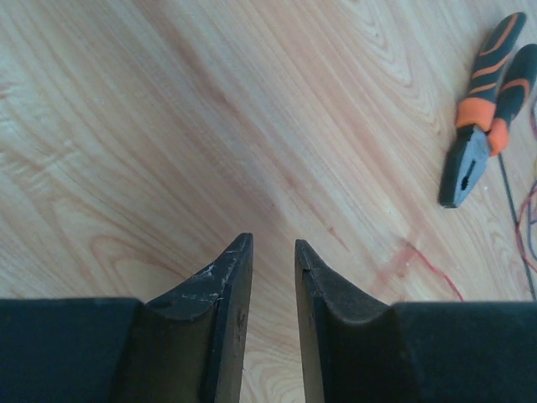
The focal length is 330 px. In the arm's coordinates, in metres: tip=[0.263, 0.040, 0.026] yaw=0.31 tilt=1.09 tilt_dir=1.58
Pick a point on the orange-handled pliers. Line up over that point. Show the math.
Orange-handled pliers: pixel (485, 115)
Going straight down, the gripper lands at: (255, 245)
Offset right in the image ~ 0.179 m
Offset up in the image ~ 0.100 m
Image right, in the arm's axes = (cos(yaw), sin(yaw)) = (cos(0.31), sin(0.31)) = (0.952, 0.305)
Image up, in the arm's axes = (-sin(yaw), cos(yaw)) = (-0.305, 0.952)
Move = offset right * image right + offset up * image up = 0.179 * (0.952, 0.305) + 0.100 * (-0.305, 0.952) = (0.140, 0.150) m
Target = tip + move = (0.263, 0.040) + (0.140, 0.150) = (0.403, 0.190) m
Distance to move = sqrt(0.140**2 + 0.150**2) = 0.205 m
Already lined up (within 0.02 m)? 0.205 >= 0.02, so no
